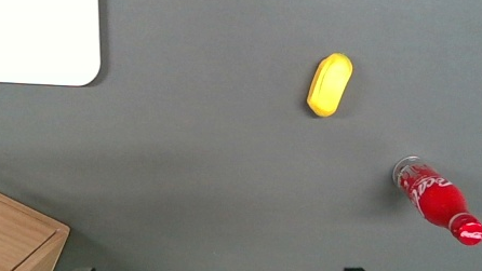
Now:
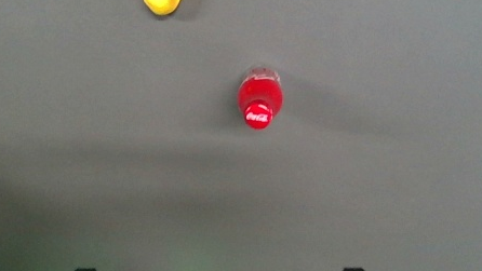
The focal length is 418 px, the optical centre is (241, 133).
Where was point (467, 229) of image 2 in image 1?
out of view
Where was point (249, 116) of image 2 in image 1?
[463, 233]
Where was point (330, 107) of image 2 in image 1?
[478, 195]
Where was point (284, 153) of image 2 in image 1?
[431, 240]
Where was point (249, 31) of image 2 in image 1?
[402, 127]
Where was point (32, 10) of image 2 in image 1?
[190, 111]
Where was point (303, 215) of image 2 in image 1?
out of view
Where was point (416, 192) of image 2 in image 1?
out of view
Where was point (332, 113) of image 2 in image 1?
[480, 201]
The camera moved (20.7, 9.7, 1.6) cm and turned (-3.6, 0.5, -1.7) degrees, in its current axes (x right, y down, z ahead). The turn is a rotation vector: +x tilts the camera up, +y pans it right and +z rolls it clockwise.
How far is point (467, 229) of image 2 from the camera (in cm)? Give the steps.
Match in image 1: out of view, so can't triangulate
Estimated depth ~ 62.7 cm
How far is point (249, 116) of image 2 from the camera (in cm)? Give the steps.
Match in image 1: (463, 233)
Lens distortion: small
With the camera's turn undone = (463, 233) rotated by (3.6, -0.5, 1.7) degrees = (453, 212)
Disparity in x = 453 - 249 = 204 px
Pixels from centre = 453 - 241 = 212 px
Depth = (focal length * move right - pixels from centre * move ahead) / disparity = (418 * 20.7 - 212 * 1.6) / 204 = (8652.6 - 339.2) / 204 = 8313.4 / 204 = 40.8 cm
